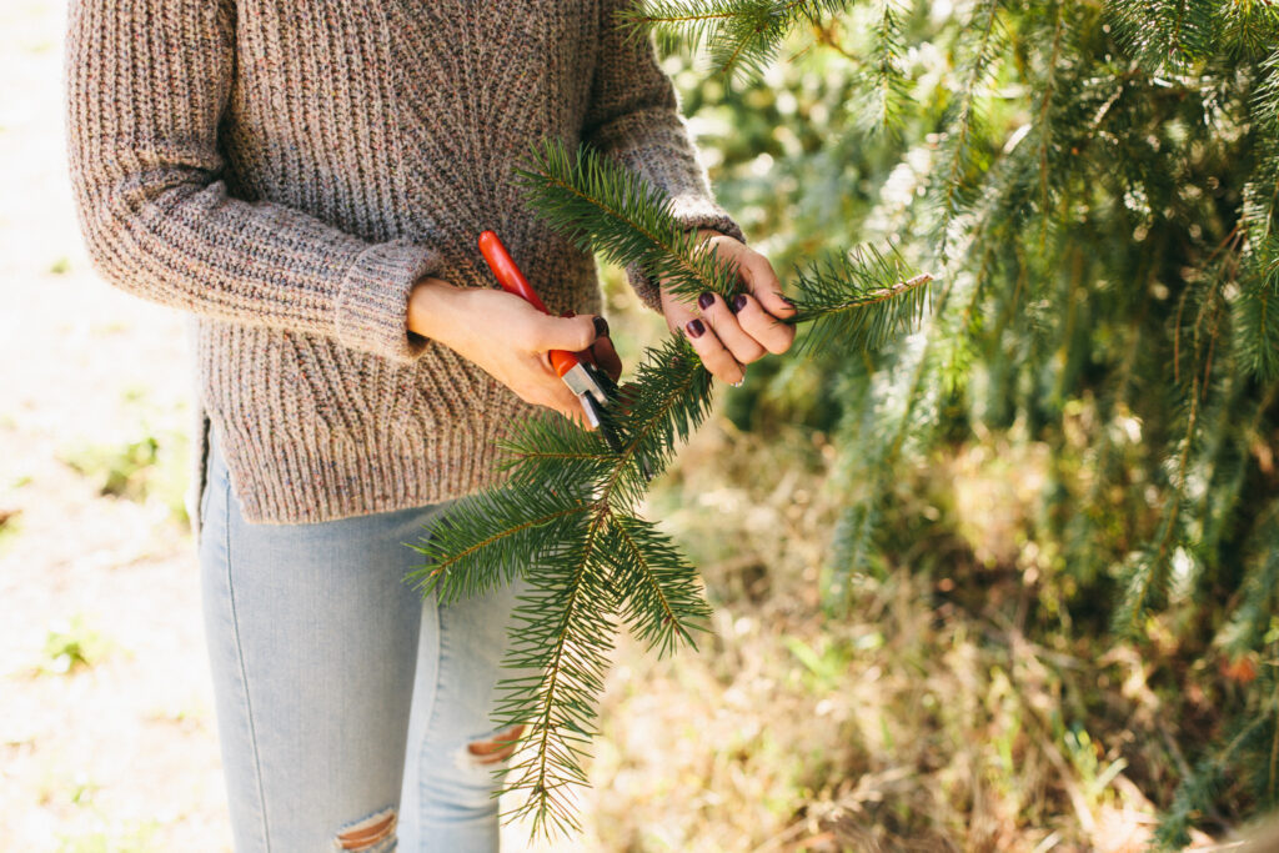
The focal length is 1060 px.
How wide is the red handle at (520, 290) from the gripper's point of view (meters)? About 0.018 m.
How long is the pruning shears at (562, 360) in reality (meters)? About 0.177 m.
From this vantage point, how far off is the red handle at (520, 290) (meters)? About 0.766 m.
